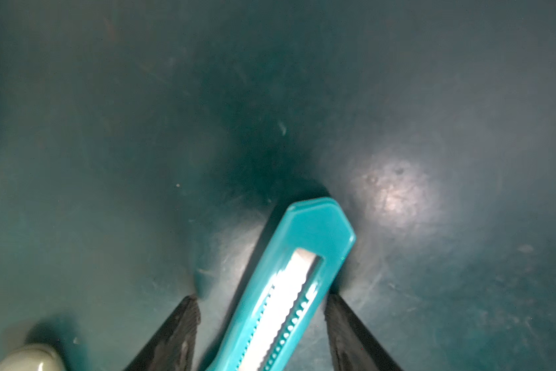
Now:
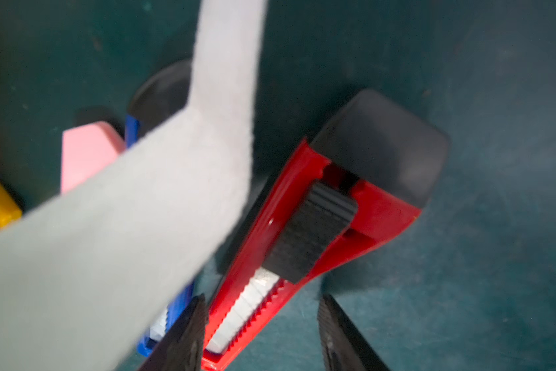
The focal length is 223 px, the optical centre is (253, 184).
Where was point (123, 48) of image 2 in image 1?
out of view
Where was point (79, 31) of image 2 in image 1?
out of view
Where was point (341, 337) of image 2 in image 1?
on the gripper
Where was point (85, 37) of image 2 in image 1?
out of view
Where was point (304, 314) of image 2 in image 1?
out of view
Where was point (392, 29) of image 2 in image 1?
out of view
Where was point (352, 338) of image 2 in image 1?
on the gripper
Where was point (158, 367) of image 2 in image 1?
on the gripper
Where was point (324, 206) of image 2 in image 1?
out of view
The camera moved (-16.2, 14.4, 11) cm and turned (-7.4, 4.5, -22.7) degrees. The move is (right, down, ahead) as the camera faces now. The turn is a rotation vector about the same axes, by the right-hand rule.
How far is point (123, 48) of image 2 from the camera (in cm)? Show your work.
Same point in image 1: out of view, so can't triangulate
Depth by eye ≈ 6.9 cm
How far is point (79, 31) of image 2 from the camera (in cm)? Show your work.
Same point in image 1: out of view, so can't triangulate
Depth by eye ≈ 6.9 cm
